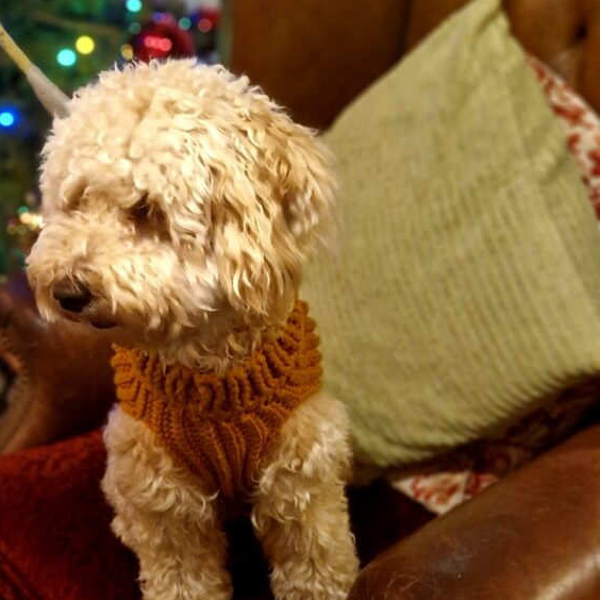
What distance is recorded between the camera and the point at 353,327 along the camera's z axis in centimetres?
119

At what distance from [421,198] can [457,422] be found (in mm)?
281

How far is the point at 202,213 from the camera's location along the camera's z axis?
0.78m

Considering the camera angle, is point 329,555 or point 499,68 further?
point 499,68

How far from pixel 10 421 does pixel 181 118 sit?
77cm

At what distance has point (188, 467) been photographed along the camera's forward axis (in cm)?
95

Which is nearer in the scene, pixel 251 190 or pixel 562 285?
pixel 251 190

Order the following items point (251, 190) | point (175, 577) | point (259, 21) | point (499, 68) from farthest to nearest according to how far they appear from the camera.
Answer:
1. point (259, 21)
2. point (499, 68)
3. point (175, 577)
4. point (251, 190)

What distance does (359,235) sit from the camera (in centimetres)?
121

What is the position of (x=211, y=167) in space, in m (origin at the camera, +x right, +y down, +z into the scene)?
(-0.07, -0.11, 0.77)

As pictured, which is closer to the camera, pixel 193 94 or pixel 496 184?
pixel 193 94

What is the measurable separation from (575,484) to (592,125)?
0.52 m

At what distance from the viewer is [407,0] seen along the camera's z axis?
156 centimetres

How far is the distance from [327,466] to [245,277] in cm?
27

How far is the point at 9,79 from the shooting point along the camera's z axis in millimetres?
1951

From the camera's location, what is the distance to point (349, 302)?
120 centimetres

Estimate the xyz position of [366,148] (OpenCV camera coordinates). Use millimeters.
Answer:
(90, -208, 1264)

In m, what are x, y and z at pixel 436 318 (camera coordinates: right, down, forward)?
(0.16, 0.02, 1.13)

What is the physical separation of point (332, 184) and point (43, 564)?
24.5 inches

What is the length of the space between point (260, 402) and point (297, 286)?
4.9 inches

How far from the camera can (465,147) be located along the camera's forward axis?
117cm

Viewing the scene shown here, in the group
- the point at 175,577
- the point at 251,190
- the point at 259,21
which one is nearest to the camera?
the point at 251,190

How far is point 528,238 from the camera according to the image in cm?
108
